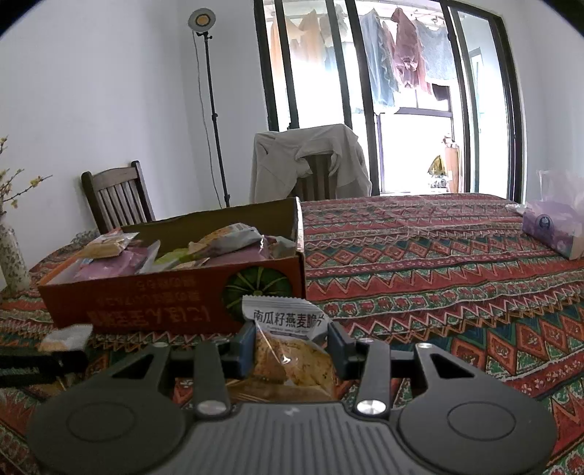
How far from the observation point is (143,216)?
1.127 metres

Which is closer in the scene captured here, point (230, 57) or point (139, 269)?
point (139, 269)

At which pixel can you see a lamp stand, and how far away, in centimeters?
(214, 114), 150.0 centimeters

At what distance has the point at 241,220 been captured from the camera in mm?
418

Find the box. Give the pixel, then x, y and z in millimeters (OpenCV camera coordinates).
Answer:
[175,307], at (-103, 38, 222)

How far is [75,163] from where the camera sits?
703 millimetres

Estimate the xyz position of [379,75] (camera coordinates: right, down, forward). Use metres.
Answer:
(0.786, -1.723, 1.945)

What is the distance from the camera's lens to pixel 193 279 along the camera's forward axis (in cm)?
20.9

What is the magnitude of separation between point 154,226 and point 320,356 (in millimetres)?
405

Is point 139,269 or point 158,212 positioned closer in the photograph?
point 139,269

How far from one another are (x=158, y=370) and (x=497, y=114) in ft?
9.756

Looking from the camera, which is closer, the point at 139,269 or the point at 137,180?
the point at 139,269

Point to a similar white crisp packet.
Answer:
[285,318]

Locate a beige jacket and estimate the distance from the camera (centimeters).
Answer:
(279, 162), 115.3 centimeters

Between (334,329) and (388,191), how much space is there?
11.981 ft

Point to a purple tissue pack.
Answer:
(555,230)

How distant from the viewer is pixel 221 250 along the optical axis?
0.243 m

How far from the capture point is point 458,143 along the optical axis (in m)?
3.080

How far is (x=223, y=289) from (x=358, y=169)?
1.031m

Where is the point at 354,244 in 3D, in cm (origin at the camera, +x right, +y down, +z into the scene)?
(9.1, -2.9, 39.6)

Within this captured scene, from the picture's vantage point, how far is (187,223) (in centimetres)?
42.2

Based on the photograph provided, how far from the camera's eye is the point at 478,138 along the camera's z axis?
69.32 inches
